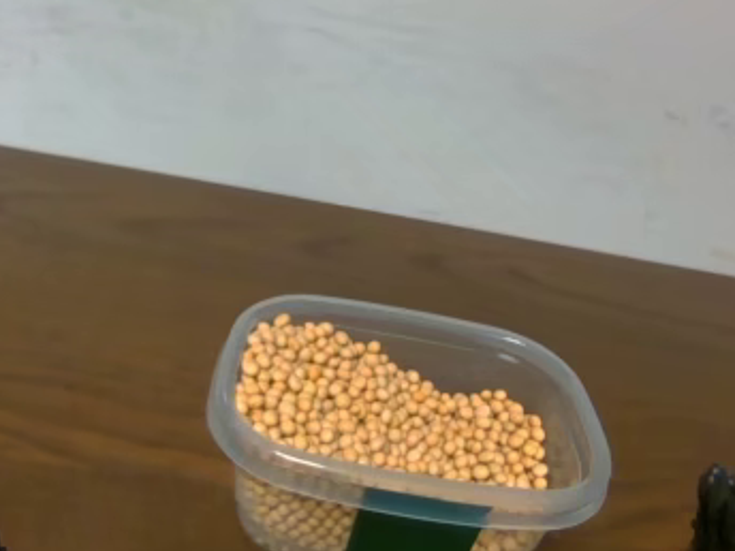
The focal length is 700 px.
### Please determine how far apart the spot at pixel (214, 487) and the spot at pixel (477, 37) are. Answer in centimeters.
40.9 centimetres

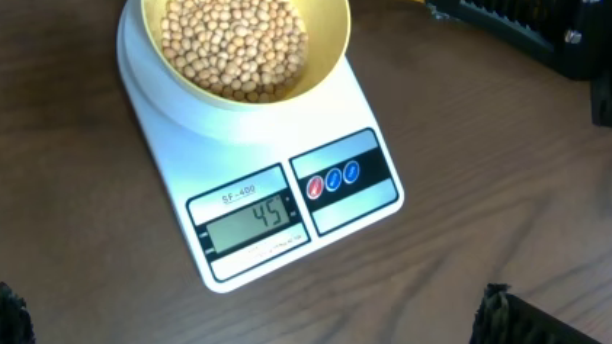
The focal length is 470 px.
### Please determine how far apart the spot at pixel (178, 134) and the spot at pixel (410, 83) are. Answer in centimeters.
19.3 centimetres

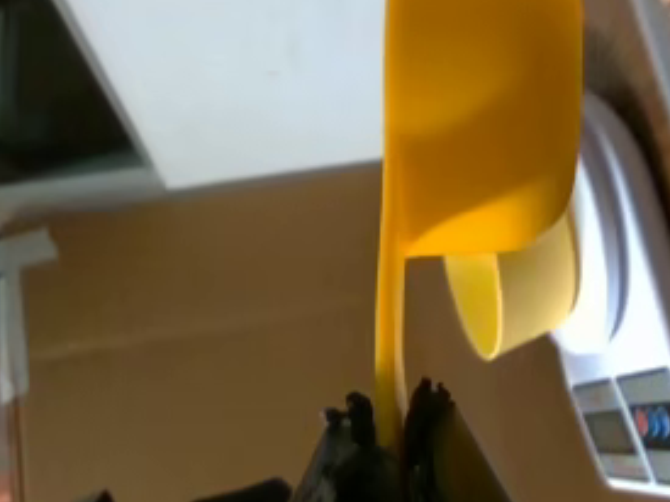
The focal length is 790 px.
### Please determine how far apart the spot at pixel (186, 437) and the spot at pixel (313, 15) are. Answer in centimeters.
64.4 centimetres

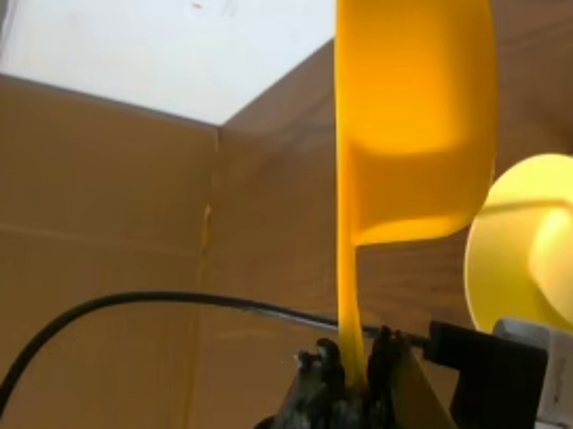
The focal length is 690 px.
### Please determine how far apart the spot at pixel (178, 144) and the spot at pixel (459, 292) are. Answer in centimeters.
67.7 centimetres

